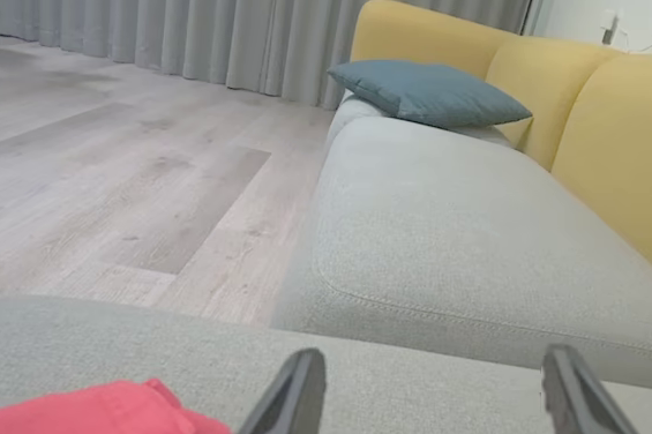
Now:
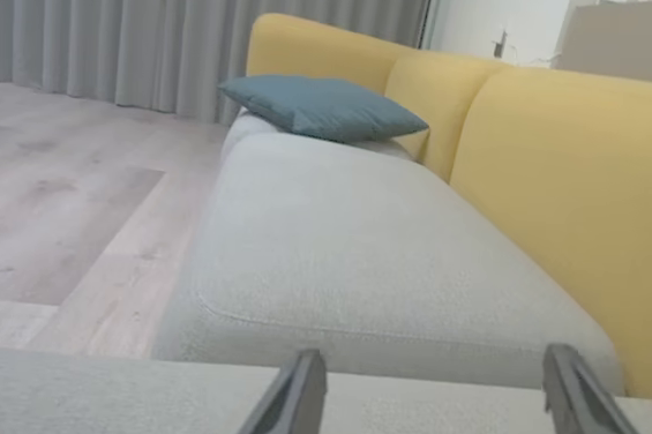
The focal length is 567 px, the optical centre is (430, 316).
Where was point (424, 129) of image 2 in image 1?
[527, 117]
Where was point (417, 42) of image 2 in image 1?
[519, 27]
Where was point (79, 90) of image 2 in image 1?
[193, 72]
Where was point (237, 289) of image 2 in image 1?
[356, 267]
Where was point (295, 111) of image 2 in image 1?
[402, 96]
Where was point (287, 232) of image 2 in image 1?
[402, 215]
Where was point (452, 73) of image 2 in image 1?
[559, 60]
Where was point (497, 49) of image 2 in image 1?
[607, 35]
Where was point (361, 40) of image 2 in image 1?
[464, 26]
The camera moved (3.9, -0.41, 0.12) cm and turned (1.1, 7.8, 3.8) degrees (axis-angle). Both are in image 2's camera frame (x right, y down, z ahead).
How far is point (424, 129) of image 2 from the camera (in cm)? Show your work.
Same point in image 1: (527, 117)
Lens distortion: small
Corrected for the turn = (527, 117) rotated by (-1.1, -7.8, -3.8) degrees = (436, 128)
Shift in x = 436 − 424 = 12 px
Pixels from centre = 436 − 430 = 6 px
Depth = (focal length × move right − pixels from centre × move ahead) ÷ shift = (567 × 3.9 − 6 × 0.12) ÷ 12 = (2211.3 − 0.72) ÷ 12 = 2210.58 ÷ 12 = 184.2 cm
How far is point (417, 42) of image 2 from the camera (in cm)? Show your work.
Same point in image 1: (519, 27)
Lens distortion: small
Corrected for the turn = (519, 27) rotated by (-1.1, -7.8, -3.8) degrees = (422, 41)
Shift in x = 422 − 417 = 5 px, too small to triangulate
Estimated depth ≈ 349.8 cm
